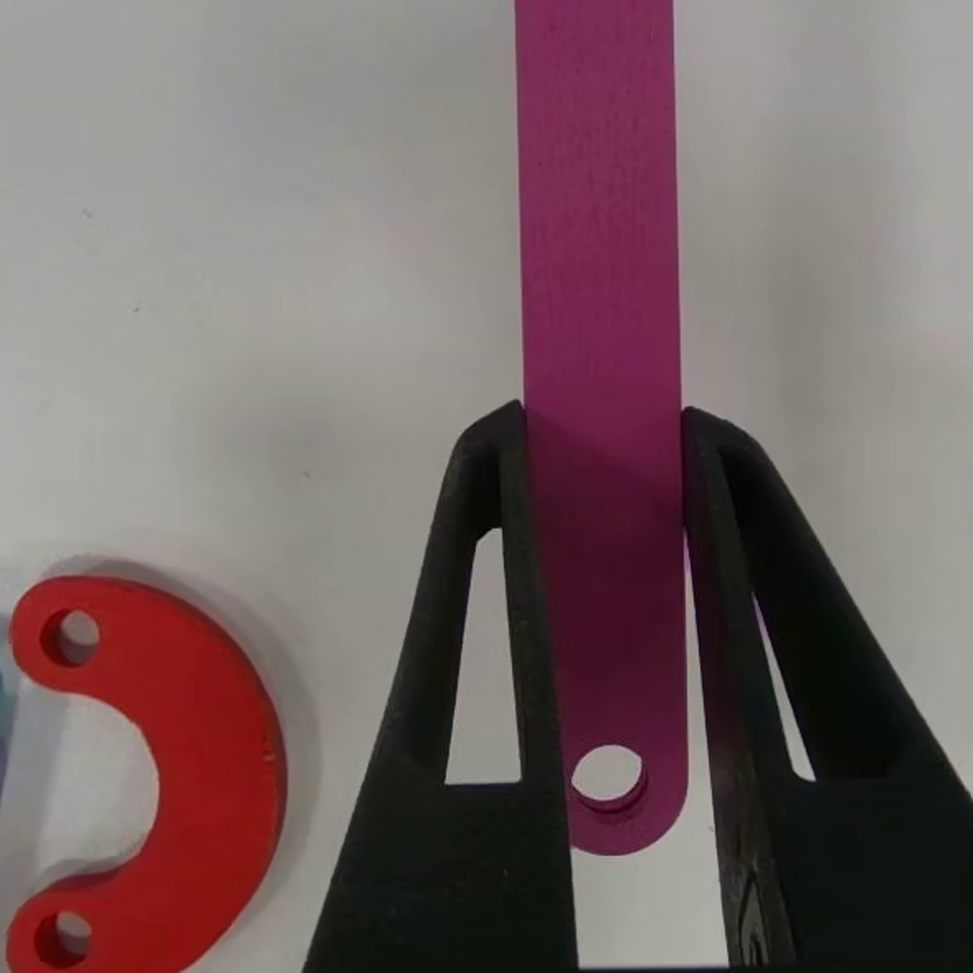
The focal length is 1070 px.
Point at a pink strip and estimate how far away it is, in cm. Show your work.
Location: (593, 233)
Edges: (522, 380), (679, 377)
Apparent size = sqrt((679 - 522)^2 + (380 - 377)^2) = 157 px
Actual size ≈ 1.8 cm
Distance = focal length * actual size / apparent size = 1070 * 1.8 / 157 = 12.3 cm
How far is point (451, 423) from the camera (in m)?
0.19
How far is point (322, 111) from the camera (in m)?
0.20
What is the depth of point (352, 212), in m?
0.20
